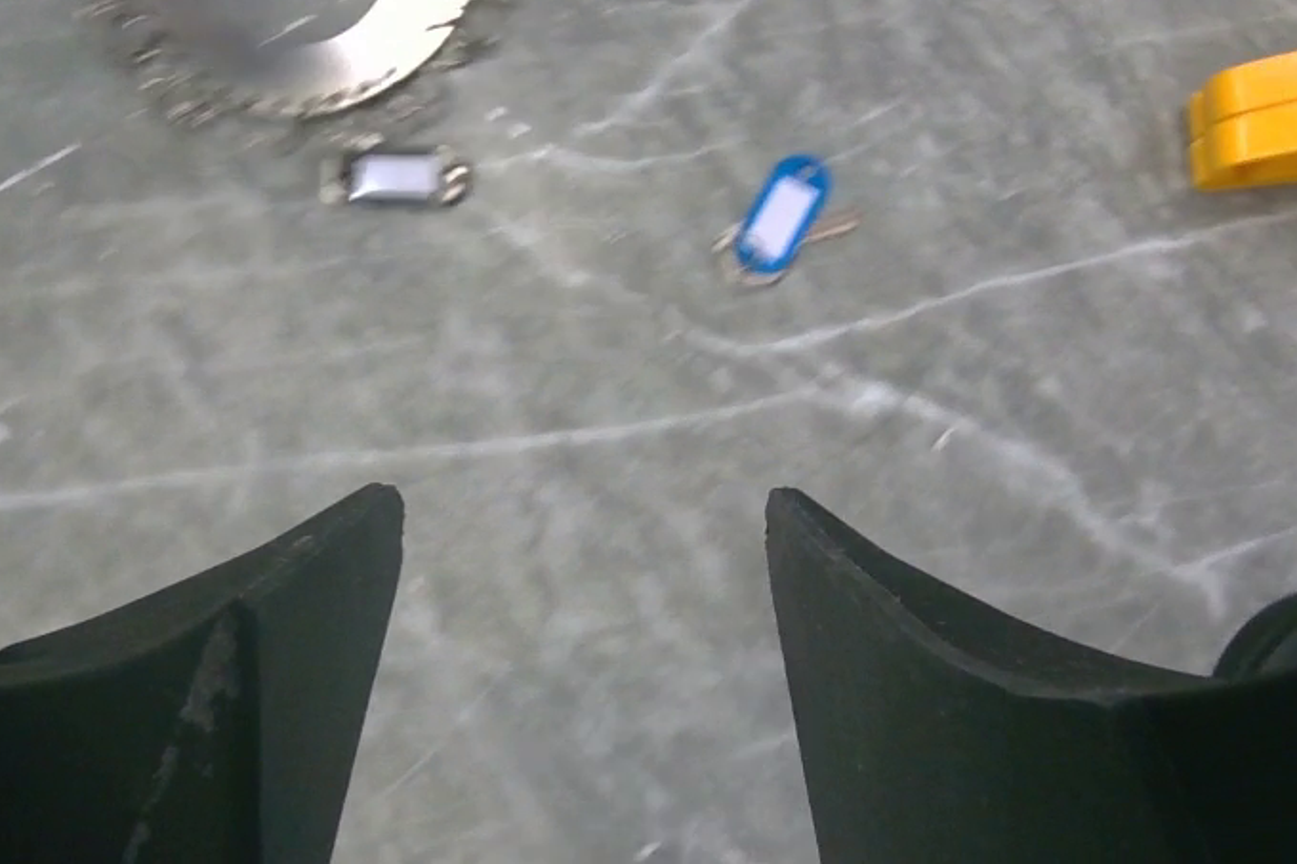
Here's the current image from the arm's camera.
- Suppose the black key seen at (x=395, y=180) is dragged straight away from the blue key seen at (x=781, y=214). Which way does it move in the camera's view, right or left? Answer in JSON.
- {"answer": "left"}
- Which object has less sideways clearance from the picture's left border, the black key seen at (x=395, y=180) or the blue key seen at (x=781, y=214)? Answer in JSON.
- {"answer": "the black key"}
